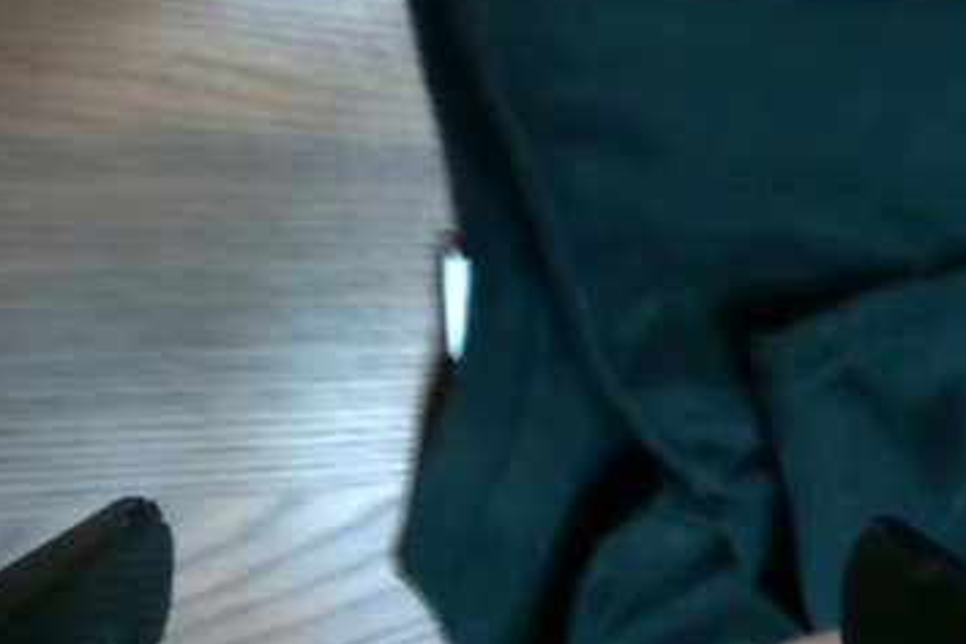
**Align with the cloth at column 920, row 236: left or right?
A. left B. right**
B. right

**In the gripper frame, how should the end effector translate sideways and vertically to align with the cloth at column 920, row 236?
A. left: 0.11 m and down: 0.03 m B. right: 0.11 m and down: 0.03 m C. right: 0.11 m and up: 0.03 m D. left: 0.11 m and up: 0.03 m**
B. right: 0.11 m and down: 0.03 m

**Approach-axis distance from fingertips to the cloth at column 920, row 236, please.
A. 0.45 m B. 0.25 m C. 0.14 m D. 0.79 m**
C. 0.14 m

